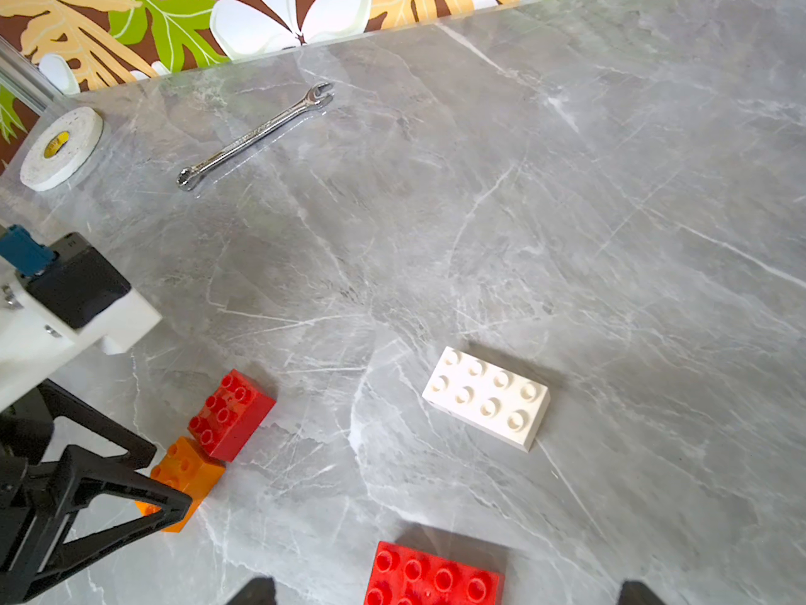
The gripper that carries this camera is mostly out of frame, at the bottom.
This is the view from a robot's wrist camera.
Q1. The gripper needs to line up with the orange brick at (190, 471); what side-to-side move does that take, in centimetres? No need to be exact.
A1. 17 cm left

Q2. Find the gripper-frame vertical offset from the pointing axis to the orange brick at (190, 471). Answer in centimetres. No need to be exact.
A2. 9 cm down

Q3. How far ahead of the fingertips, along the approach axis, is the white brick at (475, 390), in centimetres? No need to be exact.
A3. 14 cm

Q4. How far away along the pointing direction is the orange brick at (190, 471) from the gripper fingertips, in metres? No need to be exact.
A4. 0.15 m

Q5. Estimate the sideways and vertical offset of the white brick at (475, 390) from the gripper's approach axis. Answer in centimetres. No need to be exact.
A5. 1 cm right and 3 cm down

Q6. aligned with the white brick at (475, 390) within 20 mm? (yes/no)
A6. no

